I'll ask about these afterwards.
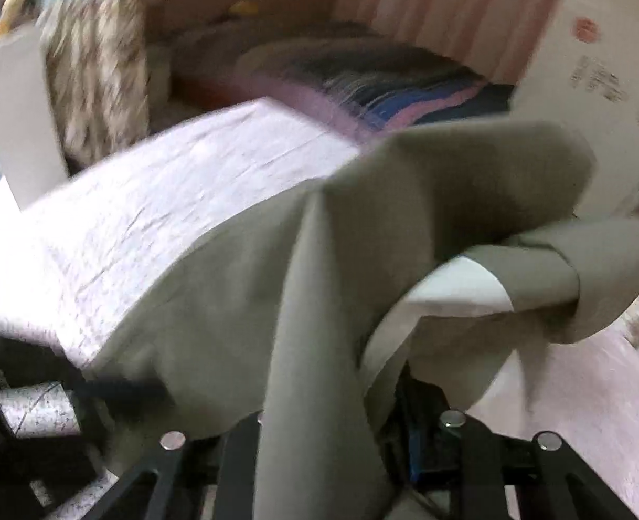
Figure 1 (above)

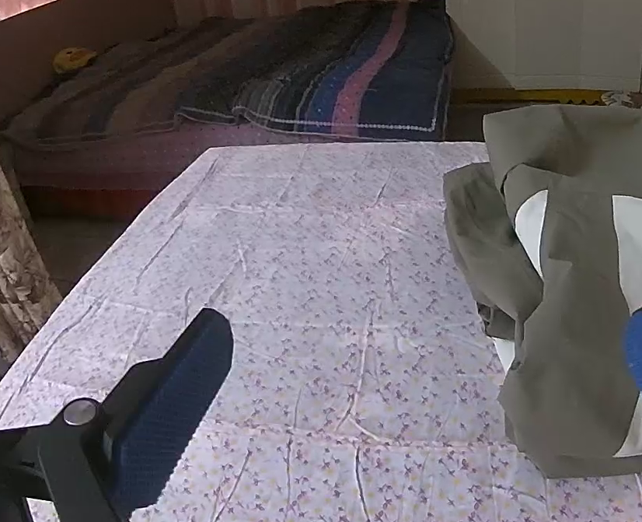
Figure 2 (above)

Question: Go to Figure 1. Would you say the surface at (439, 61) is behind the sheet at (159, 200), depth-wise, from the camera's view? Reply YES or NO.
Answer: YES

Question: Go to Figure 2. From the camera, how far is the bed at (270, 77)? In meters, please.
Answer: 1.68 meters

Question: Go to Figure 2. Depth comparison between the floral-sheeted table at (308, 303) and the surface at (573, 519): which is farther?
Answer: the floral-sheeted table at (308, 303)

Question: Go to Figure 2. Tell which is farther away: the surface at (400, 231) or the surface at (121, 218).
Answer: the surface at (121, 218)

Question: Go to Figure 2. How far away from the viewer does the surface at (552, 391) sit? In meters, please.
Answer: 0.21 meters

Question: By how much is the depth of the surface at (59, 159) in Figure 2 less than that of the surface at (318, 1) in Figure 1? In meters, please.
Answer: 0.68 meters

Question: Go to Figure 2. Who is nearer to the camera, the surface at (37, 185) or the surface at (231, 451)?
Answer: the surface at (231, 451)

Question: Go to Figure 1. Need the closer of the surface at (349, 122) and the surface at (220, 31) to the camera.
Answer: the surface at (349, 122)

